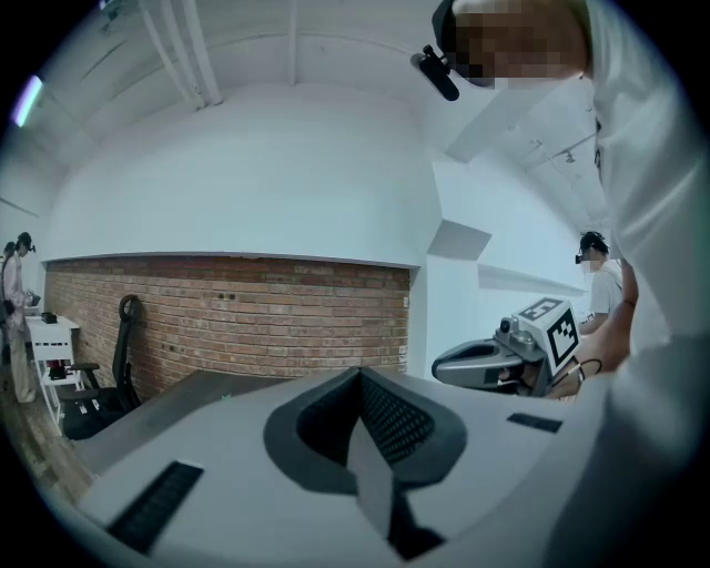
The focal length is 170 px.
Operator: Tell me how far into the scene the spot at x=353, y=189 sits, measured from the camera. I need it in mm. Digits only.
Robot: 888
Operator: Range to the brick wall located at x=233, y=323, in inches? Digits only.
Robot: 32
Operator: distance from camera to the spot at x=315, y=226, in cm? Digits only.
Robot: 82
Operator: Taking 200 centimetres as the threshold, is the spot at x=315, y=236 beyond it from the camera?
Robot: no
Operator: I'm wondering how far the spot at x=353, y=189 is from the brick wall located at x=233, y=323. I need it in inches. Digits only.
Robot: 40
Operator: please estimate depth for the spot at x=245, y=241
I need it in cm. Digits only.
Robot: 74
